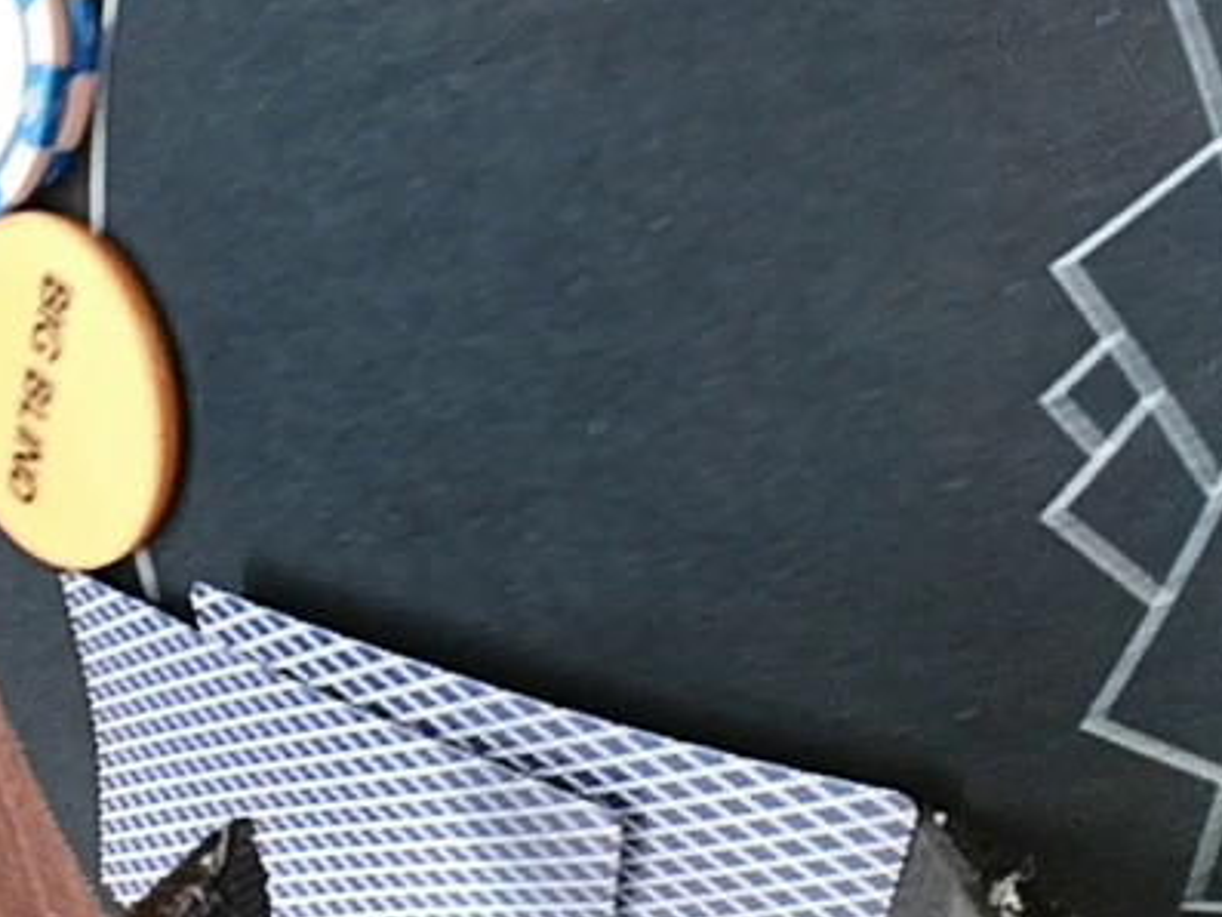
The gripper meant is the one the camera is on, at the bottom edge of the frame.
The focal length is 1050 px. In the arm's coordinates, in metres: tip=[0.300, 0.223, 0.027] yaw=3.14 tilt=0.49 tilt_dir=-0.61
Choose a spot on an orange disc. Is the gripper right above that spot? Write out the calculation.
Orange disc: at (56, 380)
Going straight down, the gripper lands at: (623, 834)
Error right in the picture: about -0.077 m
Error up in the picture: about 0.044 m
Picture right, in the arm's axes = (cos(yaw), sin(yaw)) = (cos(3.14), sin(3.14)) = (-1.000, 0.002)
Picture up, in the arm's axes = (-sin(yaw), cos(yaw)) = (-0.002, -1.000)
Move = error right * picture right + error up * picture up = -0.077 * (-1.000, 0.002) + 0.044 * (-0.002, -1.000) = (0.077, -0.044) m
New position = tip + move = (0.300, 0.223) + (0.077, -0.044) = (0.377, 0.179) m
Length of the move = sqrt(0.077^2 + (-0.044)^2) = 0.089 m
Lined up (within 0.02 m)? 0.089 >= 0.02, so no
